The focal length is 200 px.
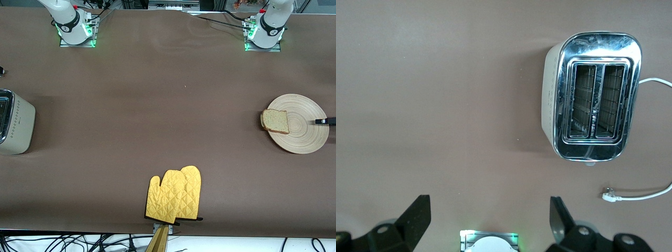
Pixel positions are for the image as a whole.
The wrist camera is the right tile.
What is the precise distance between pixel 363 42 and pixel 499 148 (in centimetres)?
45.9

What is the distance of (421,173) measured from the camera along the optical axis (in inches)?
24.42

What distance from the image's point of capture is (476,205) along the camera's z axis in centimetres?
64.7

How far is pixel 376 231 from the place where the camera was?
0.10m

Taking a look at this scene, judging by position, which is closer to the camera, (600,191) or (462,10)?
(462,10)

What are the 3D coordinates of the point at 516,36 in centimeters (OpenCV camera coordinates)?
(2.8, -23.0, 51.8)

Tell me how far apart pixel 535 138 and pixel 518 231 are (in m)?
0.33

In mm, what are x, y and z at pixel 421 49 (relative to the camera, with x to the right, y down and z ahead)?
(-220, -202, 529)

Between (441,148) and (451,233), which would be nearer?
(441,148)

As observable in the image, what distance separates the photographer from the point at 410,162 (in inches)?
24.04

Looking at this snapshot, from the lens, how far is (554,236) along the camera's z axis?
0.428 feet

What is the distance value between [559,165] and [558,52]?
1.154 feet

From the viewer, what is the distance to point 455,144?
23.40 inches

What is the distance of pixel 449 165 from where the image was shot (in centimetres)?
61.2

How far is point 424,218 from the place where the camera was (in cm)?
14.1

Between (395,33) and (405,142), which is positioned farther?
(405,142)

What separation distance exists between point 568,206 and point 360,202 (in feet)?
2.20
